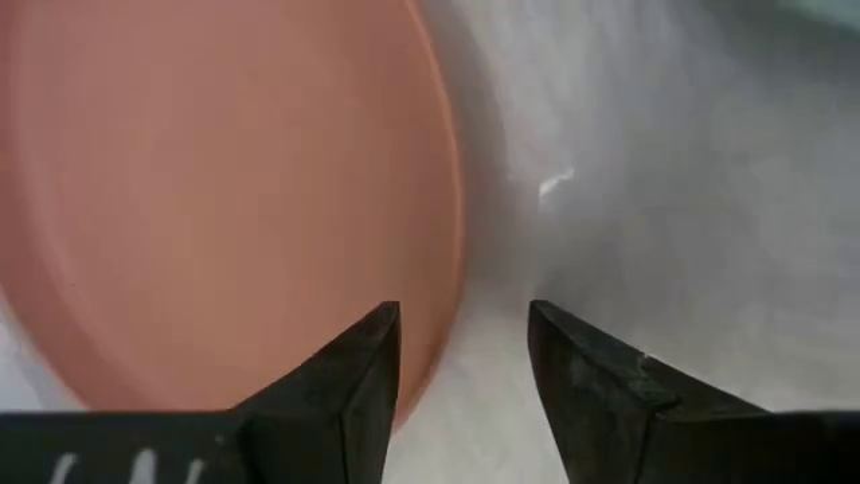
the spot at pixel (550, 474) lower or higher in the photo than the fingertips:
lower
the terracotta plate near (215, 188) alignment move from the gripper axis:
left by 8.1 centimeters, up by 2.5 centimeters
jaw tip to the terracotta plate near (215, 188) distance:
9.4 centimeters
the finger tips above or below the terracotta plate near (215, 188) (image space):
below
